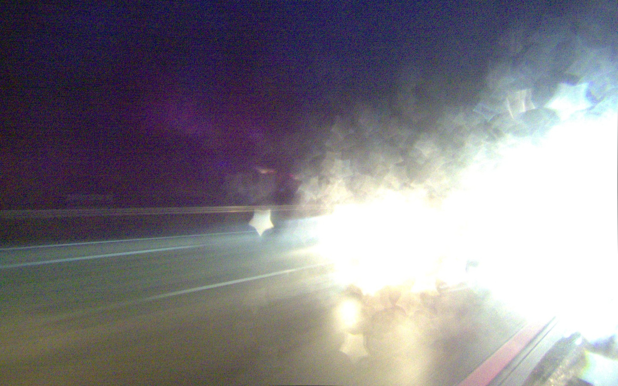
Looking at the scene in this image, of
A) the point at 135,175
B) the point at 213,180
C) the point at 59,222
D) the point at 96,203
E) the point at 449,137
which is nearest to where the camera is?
the point at 59,222

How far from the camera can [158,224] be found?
13.7 meters

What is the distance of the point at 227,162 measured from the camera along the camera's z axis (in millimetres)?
38454

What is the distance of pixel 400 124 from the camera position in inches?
1844

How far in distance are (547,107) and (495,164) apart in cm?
2009

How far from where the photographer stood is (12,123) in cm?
1555

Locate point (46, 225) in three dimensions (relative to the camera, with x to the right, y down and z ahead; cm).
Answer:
(-943, 127, 1167)

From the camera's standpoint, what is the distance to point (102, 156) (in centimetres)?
2077

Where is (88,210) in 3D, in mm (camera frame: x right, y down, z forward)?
(-8425, 799, 12429)

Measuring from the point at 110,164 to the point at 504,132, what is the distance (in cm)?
5655

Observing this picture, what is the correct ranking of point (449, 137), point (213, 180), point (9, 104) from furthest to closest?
point (449, 137)
point (213, 180)
point (9, 104)

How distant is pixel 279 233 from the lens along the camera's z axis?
11149 millimetres

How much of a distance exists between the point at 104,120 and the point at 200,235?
12645 millimetres

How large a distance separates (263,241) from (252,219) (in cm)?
695

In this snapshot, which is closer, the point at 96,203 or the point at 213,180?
the point at 96,203

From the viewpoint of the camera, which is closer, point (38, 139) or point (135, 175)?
point (38, 139)

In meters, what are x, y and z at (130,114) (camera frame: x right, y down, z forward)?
(-10.23, -4.25, 18.77)

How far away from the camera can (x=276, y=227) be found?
12680 mm

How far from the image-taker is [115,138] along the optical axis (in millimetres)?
19530

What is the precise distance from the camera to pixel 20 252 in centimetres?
803

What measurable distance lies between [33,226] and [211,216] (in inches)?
310

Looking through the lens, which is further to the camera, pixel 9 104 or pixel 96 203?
pixel 9 104

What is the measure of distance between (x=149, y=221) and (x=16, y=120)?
34.2 feet
